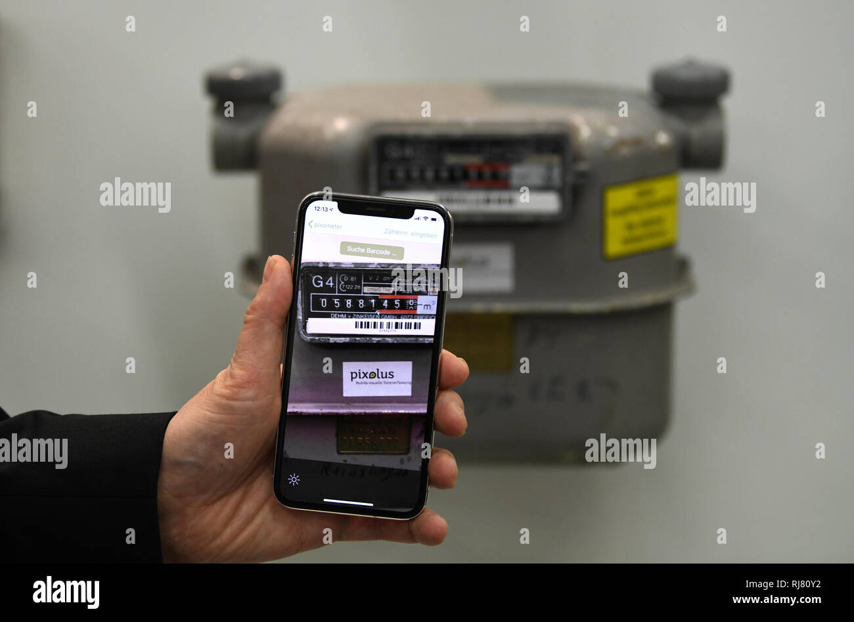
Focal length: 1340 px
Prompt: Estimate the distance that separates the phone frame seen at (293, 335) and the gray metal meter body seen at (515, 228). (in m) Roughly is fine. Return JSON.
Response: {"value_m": 0.28}

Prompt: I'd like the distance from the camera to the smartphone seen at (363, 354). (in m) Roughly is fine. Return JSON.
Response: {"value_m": 0.59}

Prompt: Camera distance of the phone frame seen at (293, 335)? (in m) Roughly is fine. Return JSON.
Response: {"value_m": 0.58}

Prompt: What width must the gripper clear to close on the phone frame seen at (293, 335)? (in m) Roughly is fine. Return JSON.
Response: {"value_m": 0.07}

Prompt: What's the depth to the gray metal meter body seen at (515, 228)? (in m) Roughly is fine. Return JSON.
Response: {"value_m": 0.83}

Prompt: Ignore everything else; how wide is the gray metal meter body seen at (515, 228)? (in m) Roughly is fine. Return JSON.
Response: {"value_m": 0.29}

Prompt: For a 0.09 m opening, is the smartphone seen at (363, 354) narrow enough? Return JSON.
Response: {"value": true}

